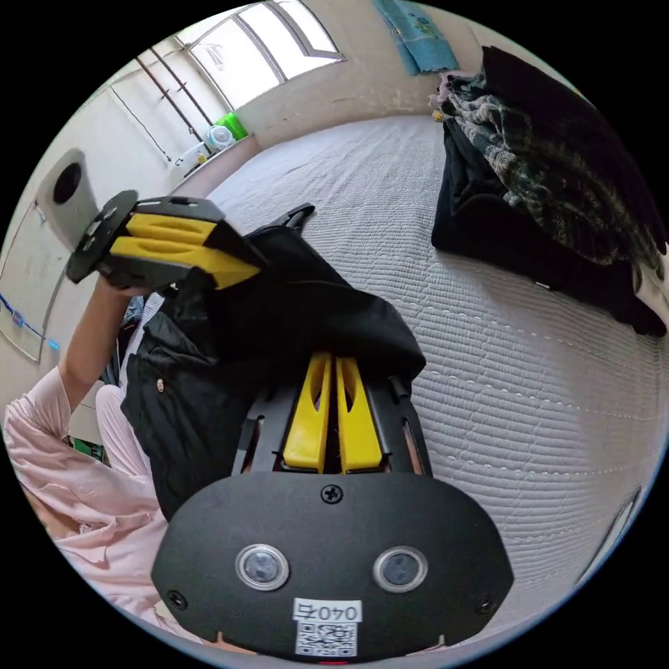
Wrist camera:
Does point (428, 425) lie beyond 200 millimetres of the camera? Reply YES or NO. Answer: NO
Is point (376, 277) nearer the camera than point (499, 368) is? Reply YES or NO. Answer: NO
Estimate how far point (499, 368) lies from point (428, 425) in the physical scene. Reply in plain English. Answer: About 88 millimetres apart.
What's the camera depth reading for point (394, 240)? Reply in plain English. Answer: That's 253 millimetres.
